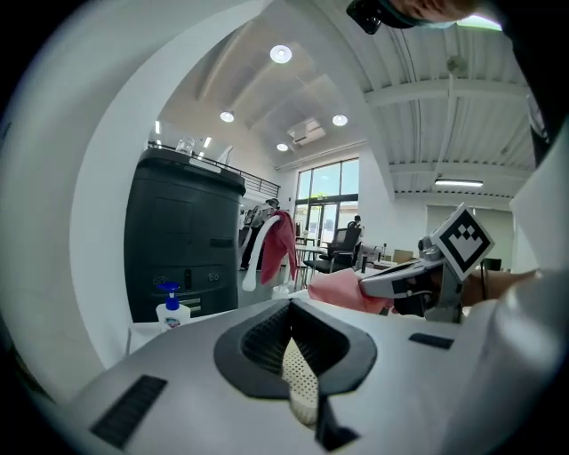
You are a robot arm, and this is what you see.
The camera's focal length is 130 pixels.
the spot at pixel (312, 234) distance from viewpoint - 5.96m
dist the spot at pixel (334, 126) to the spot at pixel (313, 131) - 0.86m
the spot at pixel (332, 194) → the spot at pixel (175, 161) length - 5.72m
